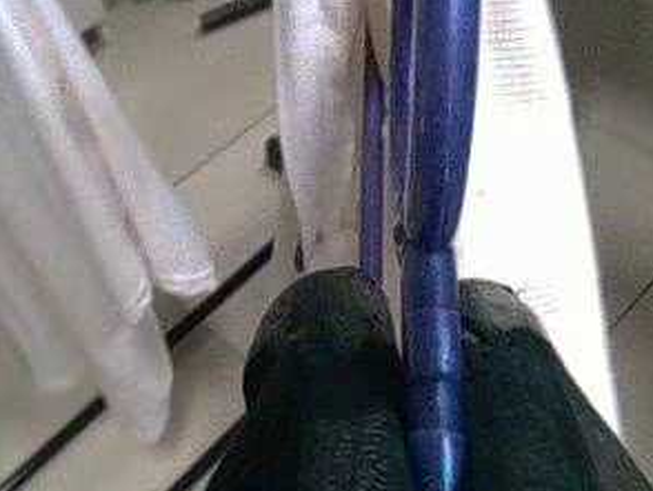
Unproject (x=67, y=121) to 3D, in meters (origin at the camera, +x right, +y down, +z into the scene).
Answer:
(-0.121, -0.058, 0.421)

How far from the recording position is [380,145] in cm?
17.6

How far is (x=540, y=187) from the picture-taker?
0.438 ft

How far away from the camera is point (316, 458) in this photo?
6.4 cm

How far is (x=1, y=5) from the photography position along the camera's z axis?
14.78 inches

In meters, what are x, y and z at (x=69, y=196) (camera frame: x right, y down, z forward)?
(-0.125, -0.024, 0.440)

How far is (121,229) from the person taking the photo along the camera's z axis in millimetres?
469

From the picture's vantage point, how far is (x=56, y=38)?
390 mm

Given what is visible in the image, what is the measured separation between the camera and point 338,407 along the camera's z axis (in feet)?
0.224

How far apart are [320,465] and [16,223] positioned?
0.425 metres

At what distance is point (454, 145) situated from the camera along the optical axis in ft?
0.236

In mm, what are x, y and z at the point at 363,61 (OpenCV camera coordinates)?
(7, -36, 177)

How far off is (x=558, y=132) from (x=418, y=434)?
0.266 ft

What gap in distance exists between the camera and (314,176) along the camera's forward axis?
190 mm

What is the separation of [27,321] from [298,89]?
1.272 feet

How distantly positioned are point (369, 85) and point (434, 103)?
0.106 m
